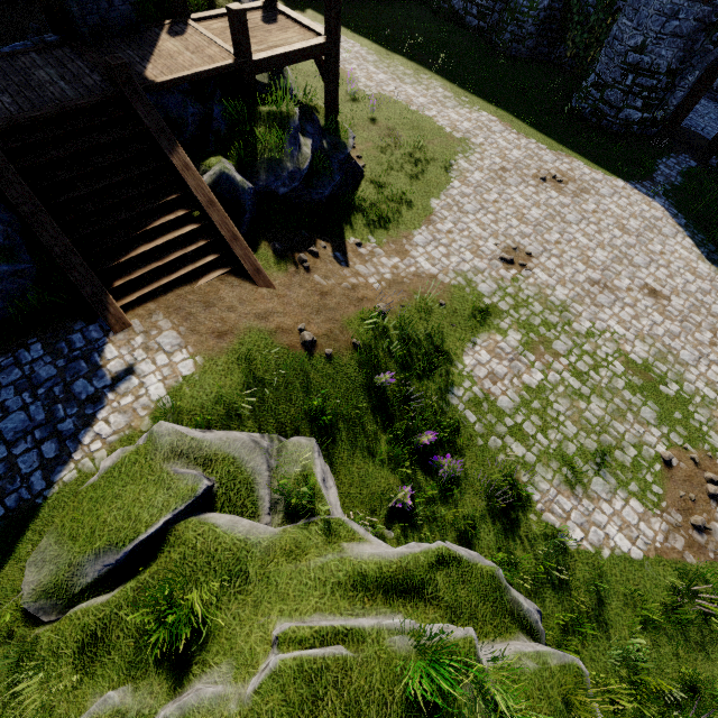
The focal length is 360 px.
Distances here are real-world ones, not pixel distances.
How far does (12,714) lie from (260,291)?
7.38 metres

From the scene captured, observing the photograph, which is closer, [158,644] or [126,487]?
[158,644]

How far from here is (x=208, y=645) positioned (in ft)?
15.2

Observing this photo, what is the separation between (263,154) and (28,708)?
1071 centimetres

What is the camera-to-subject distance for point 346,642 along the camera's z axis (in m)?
4.57

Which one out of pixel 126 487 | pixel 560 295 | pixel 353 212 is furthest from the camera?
pixel 353 212

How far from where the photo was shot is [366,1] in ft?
78.2

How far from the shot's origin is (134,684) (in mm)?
4410

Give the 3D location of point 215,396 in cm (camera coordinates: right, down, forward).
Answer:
(-272, 71, 682)

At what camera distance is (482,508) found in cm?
802

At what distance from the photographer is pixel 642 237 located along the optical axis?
13359 millimetres

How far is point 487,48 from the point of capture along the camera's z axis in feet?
70.3

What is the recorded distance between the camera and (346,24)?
70.8 feet

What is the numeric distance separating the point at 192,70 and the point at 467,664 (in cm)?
1285

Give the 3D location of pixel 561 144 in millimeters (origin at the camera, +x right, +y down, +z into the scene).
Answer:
(9289, -9856, 16469)

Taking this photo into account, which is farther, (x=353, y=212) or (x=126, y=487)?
(x=353, y=212)

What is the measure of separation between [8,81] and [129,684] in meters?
11.5

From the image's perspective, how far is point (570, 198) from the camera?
14.2 m

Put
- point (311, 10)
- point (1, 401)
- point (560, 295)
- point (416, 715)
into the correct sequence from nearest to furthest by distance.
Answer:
point (416, 715), point (1, 401), point (560, 295), point (311, 10)

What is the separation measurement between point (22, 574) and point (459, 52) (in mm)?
27937

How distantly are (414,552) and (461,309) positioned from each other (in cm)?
723

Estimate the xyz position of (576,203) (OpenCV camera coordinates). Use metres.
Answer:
(8.49, -6.08, 14.04)

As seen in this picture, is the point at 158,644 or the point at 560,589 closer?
the point at 158,644
